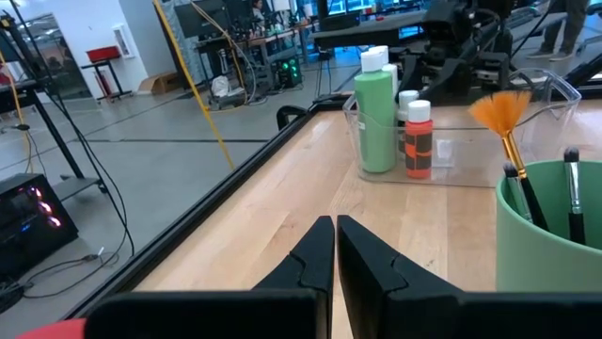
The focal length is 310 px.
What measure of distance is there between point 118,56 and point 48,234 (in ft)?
15.924

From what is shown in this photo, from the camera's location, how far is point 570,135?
0.460 m

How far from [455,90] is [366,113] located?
131 mm

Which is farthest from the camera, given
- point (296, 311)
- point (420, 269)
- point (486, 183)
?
point (486, 183)

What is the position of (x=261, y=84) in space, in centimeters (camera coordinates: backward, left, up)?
(-531.5, 74.4, 154.6)

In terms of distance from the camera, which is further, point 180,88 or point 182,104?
point 180,88

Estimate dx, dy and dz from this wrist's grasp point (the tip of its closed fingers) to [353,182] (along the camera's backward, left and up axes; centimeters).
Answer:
(-34.7, -6.4, 0.5)

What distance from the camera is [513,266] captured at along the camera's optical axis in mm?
157

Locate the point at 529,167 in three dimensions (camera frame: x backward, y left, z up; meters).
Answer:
(-0.183, -0.137, 0.004)

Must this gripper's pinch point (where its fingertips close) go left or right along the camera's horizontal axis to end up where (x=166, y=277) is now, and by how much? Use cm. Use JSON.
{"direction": "left", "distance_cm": 16.2}

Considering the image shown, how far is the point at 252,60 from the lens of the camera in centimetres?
521.2

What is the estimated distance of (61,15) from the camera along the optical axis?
5260 millimetres

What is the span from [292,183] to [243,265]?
18.2cm

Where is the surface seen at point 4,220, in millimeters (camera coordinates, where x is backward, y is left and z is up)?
(-1885, 1871, -299)

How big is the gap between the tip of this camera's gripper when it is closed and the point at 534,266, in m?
0.108

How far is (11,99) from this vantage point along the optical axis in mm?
2390

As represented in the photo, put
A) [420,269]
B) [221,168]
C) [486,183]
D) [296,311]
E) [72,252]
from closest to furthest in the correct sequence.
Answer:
1. [296,311]
2. [420,269]
3. [486,183]
4. [72,252]
5. [221,168]

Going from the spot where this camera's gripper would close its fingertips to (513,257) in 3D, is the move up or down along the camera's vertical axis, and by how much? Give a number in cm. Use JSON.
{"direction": "down", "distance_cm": 2.4}

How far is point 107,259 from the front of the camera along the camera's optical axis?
1887 millimetres

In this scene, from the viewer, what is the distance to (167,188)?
259.9 cm

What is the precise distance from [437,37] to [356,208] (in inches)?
10.68

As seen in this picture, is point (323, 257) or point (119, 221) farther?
point (119, 221)

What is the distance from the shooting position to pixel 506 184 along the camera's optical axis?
0.575 ft

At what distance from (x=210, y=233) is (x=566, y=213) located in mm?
364

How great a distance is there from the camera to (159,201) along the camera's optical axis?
7.926 ft

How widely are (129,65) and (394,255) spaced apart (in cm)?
700.2

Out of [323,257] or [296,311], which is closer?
[296,311]
